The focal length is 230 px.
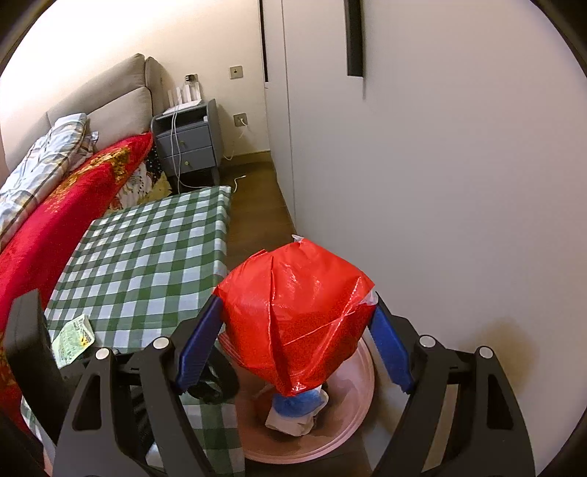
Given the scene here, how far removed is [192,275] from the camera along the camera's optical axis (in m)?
0.35

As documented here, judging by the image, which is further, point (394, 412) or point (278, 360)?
point (394, 412)

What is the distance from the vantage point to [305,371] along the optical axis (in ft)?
0.30

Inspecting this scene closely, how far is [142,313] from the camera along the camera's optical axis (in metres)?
0.29

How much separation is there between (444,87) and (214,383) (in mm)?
255

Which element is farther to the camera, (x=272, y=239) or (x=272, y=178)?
(x=272, y=178)

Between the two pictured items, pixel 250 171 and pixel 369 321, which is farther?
pixel 250 171

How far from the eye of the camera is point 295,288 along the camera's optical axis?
0.334 ft

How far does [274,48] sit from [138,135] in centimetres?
85.2

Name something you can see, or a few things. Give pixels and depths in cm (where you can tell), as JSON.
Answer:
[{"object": "crumpled red plastic bag", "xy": [297, 323], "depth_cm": 9.5}, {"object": "green packet", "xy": [73, 339]}, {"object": "grey nightstand", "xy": [187, 143], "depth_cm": 103.8}, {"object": "pink bin", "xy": [363, 396], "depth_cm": 22.8}, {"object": "red blanket", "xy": [55, 228]}]

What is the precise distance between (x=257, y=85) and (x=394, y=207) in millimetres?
1456

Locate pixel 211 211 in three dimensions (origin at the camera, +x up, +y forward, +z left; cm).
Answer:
(6.9, 48.8, 18.7)

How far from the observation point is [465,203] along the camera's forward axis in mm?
101

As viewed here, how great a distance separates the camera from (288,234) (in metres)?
0.94

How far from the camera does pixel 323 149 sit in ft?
1.12

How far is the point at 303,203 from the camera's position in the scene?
0.62 meters

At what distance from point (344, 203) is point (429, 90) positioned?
0.681 feet

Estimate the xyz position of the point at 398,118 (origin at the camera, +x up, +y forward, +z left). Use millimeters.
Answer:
(94, 140, -82)
